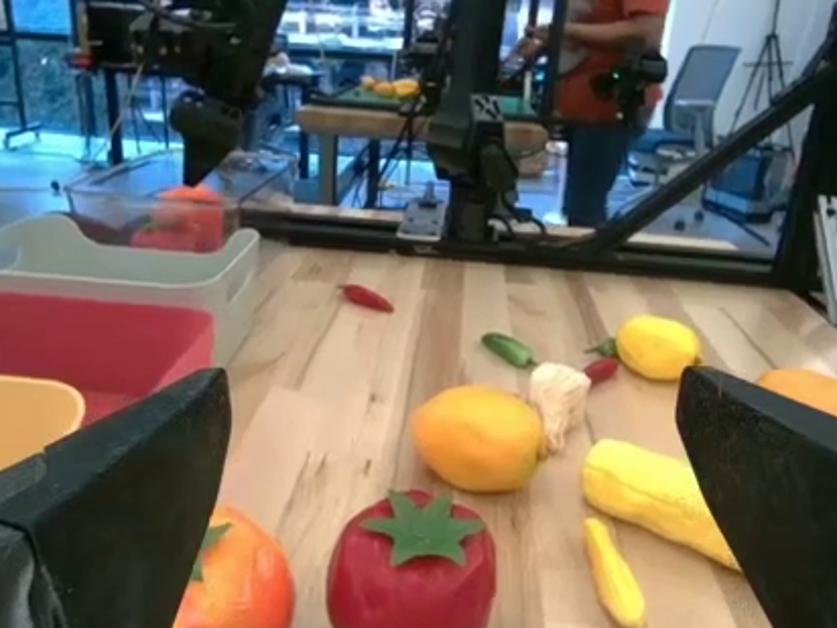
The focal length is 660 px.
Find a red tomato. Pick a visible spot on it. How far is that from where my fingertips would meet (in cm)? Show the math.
Where the fingertips would meet: at (455, 402), depth ≈ 11.0 cm
Red tomato: at (417, 604), depth ≈ 23.0 cm
Ahead = object depth - fingertip depth = 23.0 - 11.0 = 12.0 cm
Right of the fingertips ≈ -0.2 cm
Down from the fingertips ≈ 9.2 cm
Straight-line distance = √(ahead² + right² + down²) = √(12.0² + (-0.2)² + 9.2²) = 15.1 cm
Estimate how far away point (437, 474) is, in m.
0.383
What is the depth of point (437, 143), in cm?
71.4
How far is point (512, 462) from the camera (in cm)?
35.1
